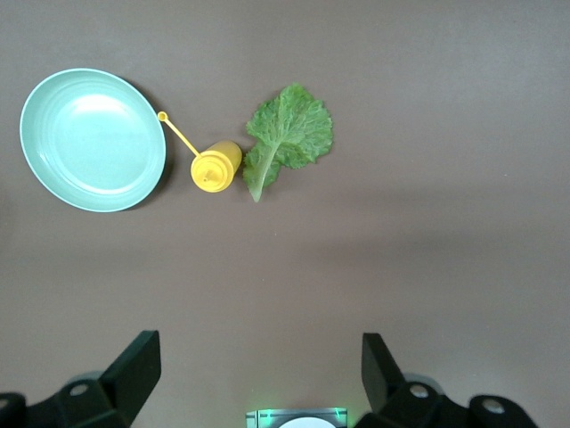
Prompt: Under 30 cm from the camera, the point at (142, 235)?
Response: No

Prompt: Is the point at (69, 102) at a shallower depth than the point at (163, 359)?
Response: Yes

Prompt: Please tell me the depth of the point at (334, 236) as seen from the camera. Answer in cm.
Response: About 56.5 cm

